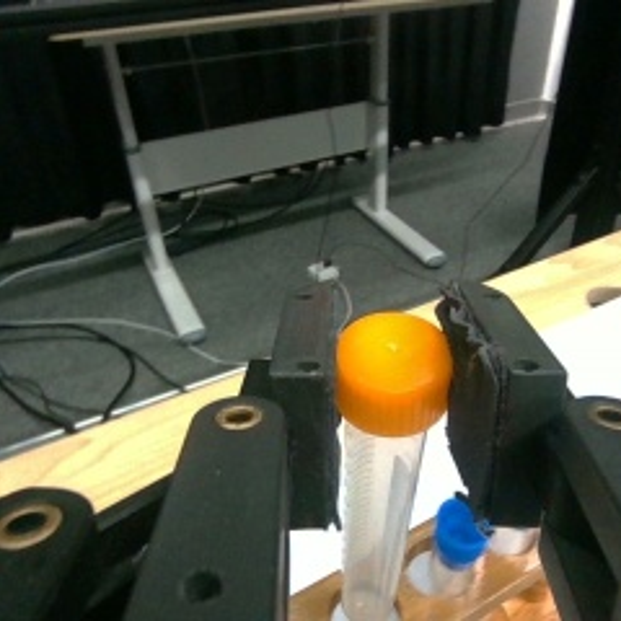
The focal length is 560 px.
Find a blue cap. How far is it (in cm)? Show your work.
Position in the image: (459, 536)
Edges: (442, 506), (470, 562)
Apparent size = sqrt((470 - 442)**2 + (562 - 506)**2) = 63 px
Physical size ~ 1.8 cm
Distance from the camera = focal length * physical size / apparent size = 560 * 1.8 / 63 = 16.0 cm
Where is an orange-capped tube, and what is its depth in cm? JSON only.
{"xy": [394, 366], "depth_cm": 9.0}
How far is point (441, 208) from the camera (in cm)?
196.8
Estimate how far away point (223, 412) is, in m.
0.072
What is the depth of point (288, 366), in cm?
7.9
